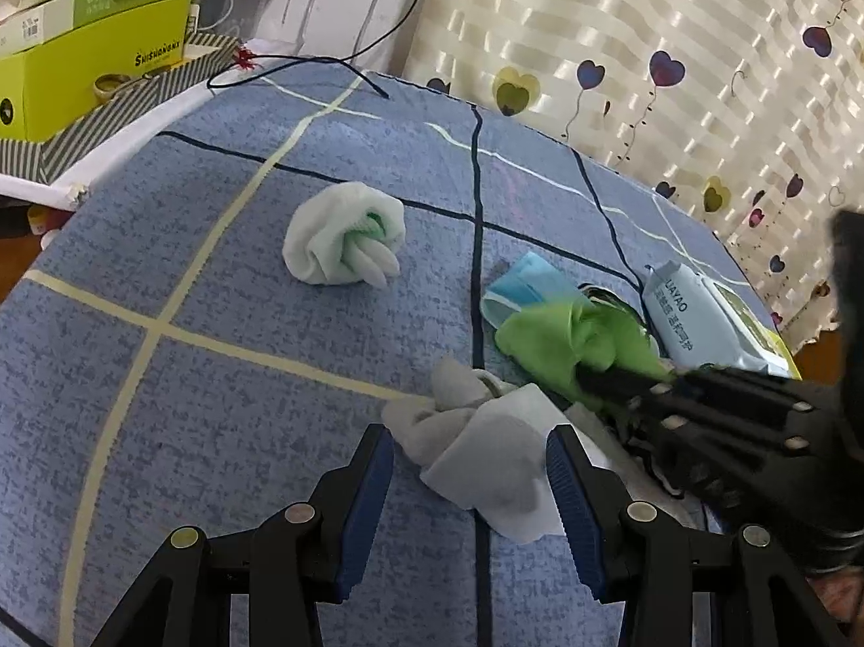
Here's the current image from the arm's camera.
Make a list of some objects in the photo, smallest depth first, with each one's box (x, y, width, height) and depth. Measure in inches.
- rolled white sock: [283, 182, 123, 106], 7.3 in
- blue face mask: [481, 251, 104, 77], 9.4 in

